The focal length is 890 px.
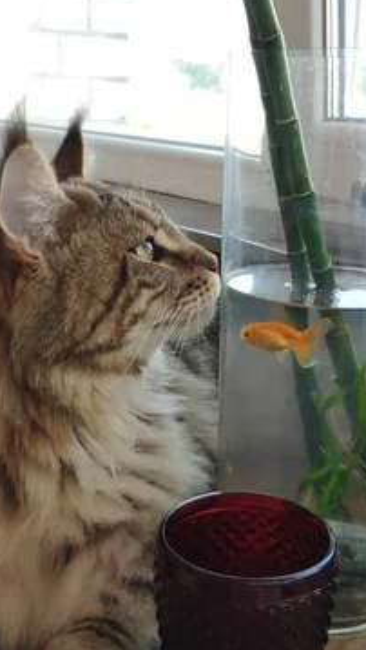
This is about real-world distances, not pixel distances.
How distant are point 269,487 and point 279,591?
0.26 m

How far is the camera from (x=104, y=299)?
0.81 m

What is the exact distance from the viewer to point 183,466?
893 mm

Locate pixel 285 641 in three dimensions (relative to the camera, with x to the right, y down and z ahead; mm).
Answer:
(68, 212, 596)

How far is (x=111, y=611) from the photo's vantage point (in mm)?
780

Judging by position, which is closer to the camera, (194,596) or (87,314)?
(194,596)

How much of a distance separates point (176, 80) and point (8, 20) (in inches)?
28.4

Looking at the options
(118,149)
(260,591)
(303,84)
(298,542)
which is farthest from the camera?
(118,149)

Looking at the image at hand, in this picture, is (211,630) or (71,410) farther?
(71,410)

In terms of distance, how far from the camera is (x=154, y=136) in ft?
5.86

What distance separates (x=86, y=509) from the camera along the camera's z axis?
2.65ft

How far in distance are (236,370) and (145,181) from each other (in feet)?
2.89

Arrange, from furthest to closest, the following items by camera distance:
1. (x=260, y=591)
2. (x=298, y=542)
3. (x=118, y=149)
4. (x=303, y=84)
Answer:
(x=118, y=149), (x=303, y=84), (x=298, y=542), (x=260, y=591)

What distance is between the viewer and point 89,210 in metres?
0.83

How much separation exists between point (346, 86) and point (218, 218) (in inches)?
23.3

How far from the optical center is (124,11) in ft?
6.09

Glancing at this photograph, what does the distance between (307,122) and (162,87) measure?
1.00 meters

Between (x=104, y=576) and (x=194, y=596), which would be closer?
(x=194, y=596)

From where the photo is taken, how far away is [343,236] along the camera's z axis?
84 centimetres

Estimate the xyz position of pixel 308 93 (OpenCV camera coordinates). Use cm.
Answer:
(12, -21, 82)

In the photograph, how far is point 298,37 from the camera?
1.29 meters

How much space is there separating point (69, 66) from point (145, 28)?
29 centimetres

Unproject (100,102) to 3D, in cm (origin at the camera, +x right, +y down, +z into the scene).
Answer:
(-18, -49, 196)
